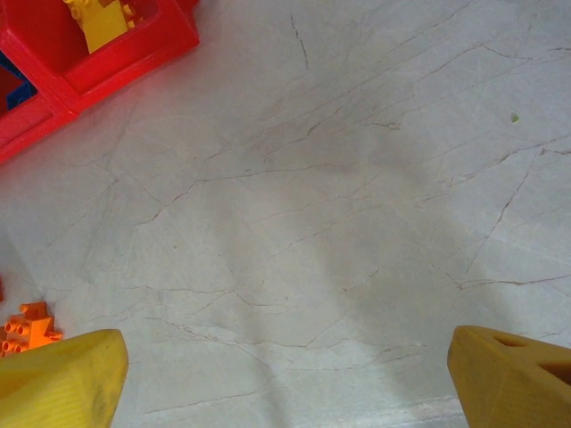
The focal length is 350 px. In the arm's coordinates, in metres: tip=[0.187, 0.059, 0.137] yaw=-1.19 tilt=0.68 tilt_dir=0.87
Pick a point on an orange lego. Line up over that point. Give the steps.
Orange lego: pixel (28, 330)
Going straight down, the gripper lands at: (361, 297)
Error right in the image ≈ -0.275 m
Error up in the image ≈ -0.034 m
Image right, in the arm's axes = (cos(yaw), sin(yaw)) = (cos(-1.19), sin(-1.19)) = (0.372, -0.928)
Image up, in the arm's axes = (-sin(yaw), cos(yaw)) = (0.928, 0.372)
Move = error right · image right + error up · image up = -0.275 · (0.372, -0.928) + (-0.034) · (0.928, 0.372) = (-0.134, 0.243) m
New position = tip + move = (0.187, 0.059) + (-0.134, 0.243) = (0.053, 0.302) m
Distance to move = √((-0.134)² + 0.243²) = 0.277 m
Already lined up (within 0.02 m)? 0.277 ≥ 0.02, so no
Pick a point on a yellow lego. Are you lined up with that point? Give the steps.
Yellow lego: pixel (103, 20)
Going straight down, the gripper lands at: (361, 297)
Error right in the image ≈ -0.181 m
Error up in the image ≈ 0.208 m
Image right, in the arm's axes = (cos(yaw), sin(yaw)) = (cos(-1.19), sin(-1.19)) = (0.372, -0.928)
Image up, in the arm's axes = (-sin(yaw), cos(yaw)) = (0.928, 0.372)
Move = error right · image right + error up · image up = -0.181 · (0.372, -0.928) + 0.208 · (0.928, 0.372) = (0.126, 0.245) m
New position = tip + move = (0.187, 0.059) + (0.126, 0.245) = (0.313, 0.304) m
Distance to move = √(0.126² + 0.245²) = 0.276 m
Lined up (within 0.02 m)? 0.276 ≥ 0.02, so no
